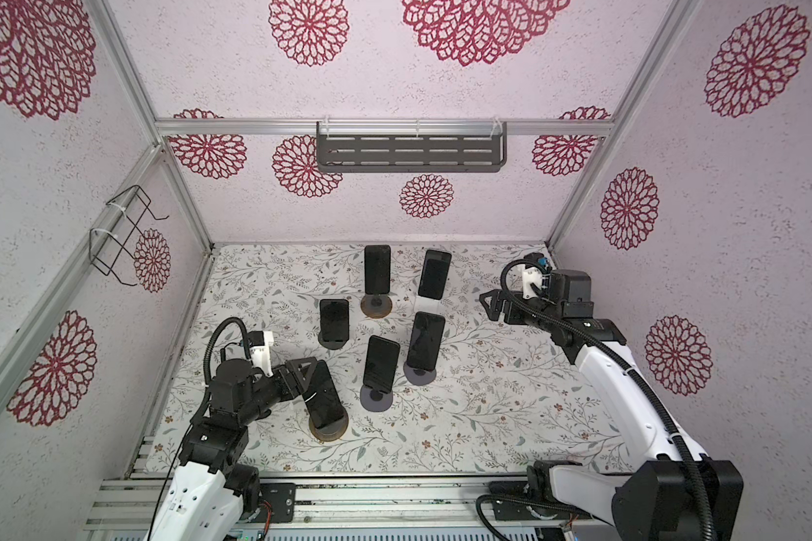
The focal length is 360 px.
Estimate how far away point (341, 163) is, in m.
1.059
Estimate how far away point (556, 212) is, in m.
1.197
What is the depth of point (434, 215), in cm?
121.5
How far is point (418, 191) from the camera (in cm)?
114.0
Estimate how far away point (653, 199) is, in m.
0.857
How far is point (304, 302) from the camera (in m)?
1.091
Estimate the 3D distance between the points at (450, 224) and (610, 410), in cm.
82.4
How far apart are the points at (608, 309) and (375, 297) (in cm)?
65.2
